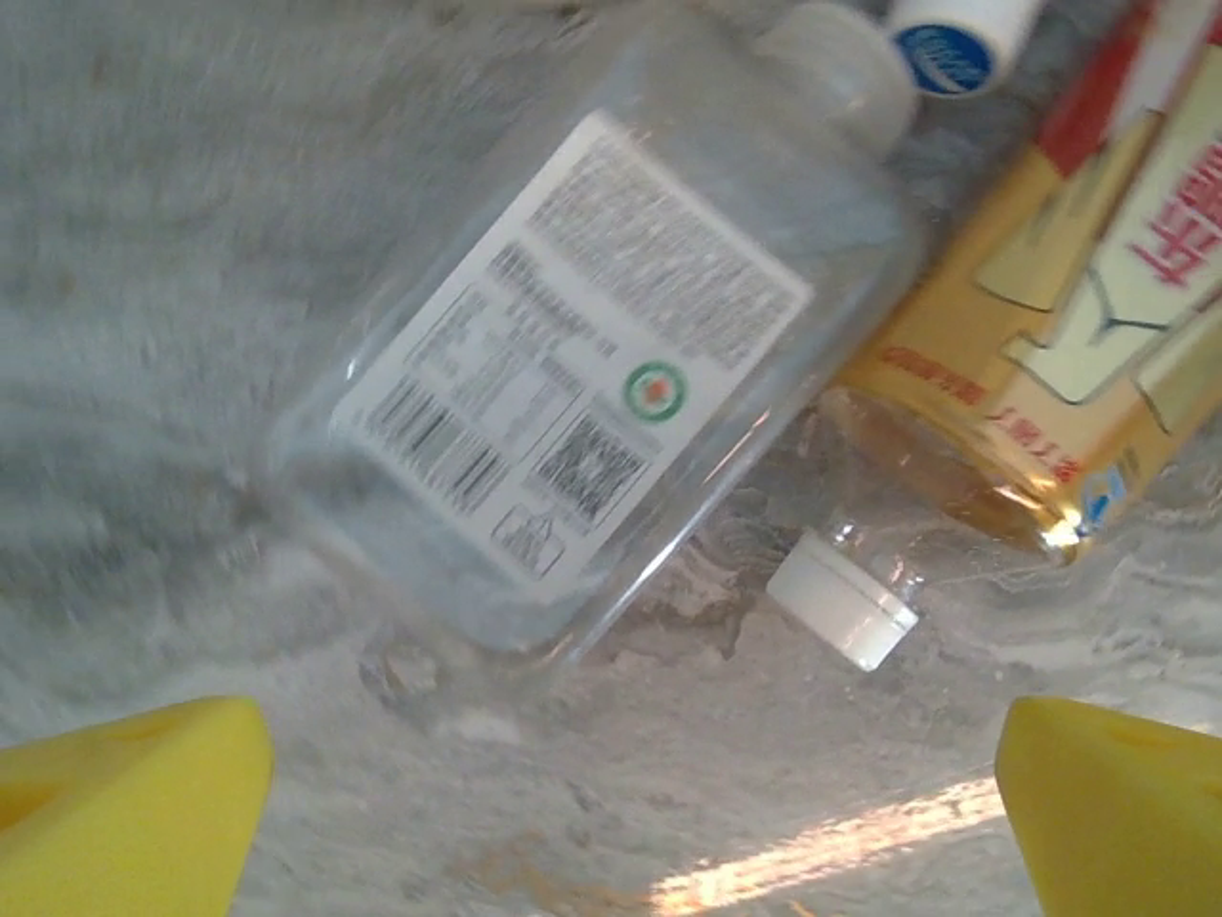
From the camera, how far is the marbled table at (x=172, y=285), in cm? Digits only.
21
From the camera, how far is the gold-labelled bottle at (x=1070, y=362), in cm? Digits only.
14
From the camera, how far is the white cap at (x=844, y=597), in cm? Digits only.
16
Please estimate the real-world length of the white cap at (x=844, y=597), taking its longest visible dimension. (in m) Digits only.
0.03
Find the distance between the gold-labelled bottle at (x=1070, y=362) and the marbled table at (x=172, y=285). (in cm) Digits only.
22
